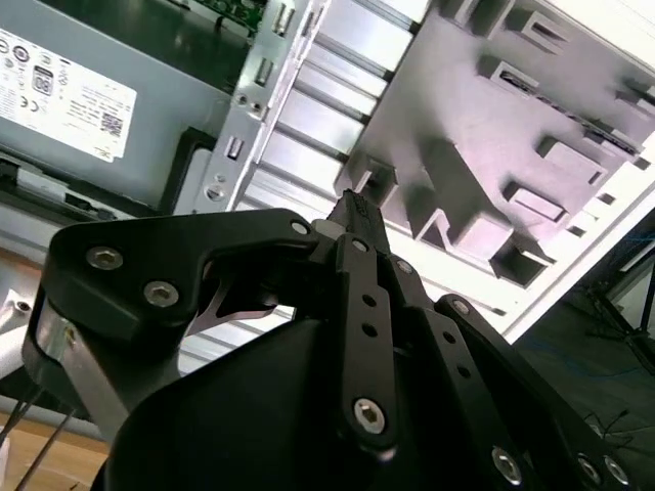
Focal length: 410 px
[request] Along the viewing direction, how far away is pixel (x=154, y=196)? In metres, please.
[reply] About 0.220 metres.
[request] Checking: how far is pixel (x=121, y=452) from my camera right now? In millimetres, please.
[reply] Roughly 52 millimetres from the viewpoint.
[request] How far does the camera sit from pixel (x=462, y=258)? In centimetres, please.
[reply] Its depth is about 42.0 centimetres.
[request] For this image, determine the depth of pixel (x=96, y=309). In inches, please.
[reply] It's about 2.8 inches away.
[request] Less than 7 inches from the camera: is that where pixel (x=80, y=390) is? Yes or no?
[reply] yes
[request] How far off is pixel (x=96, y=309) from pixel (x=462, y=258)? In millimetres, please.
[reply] About 392 millimetres, straight-line.
